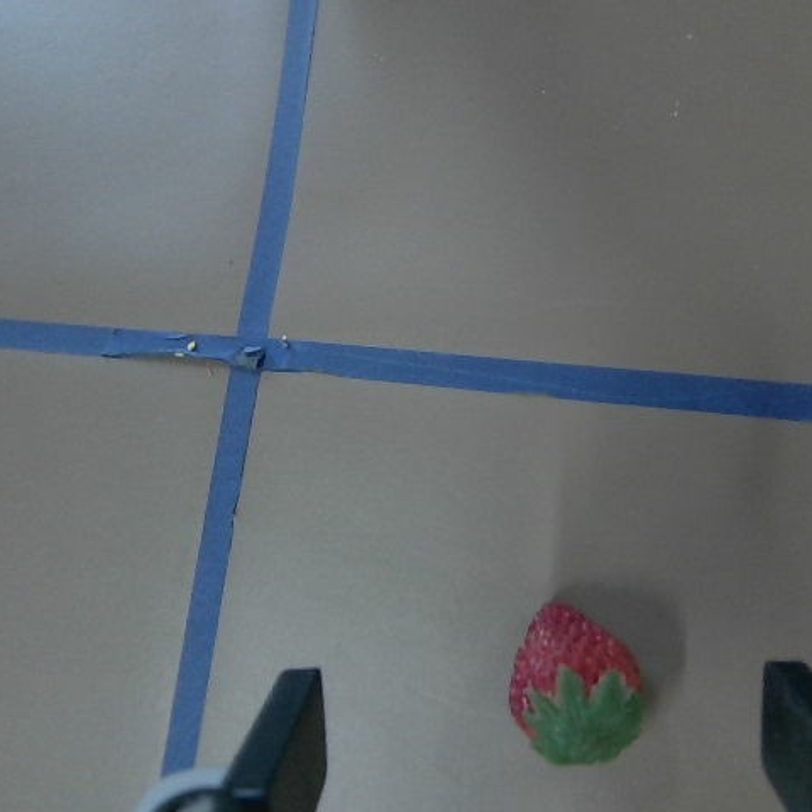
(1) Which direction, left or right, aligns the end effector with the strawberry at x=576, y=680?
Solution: Should be right.
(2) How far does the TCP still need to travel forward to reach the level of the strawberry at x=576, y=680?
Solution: Looks like 2.3 cm.
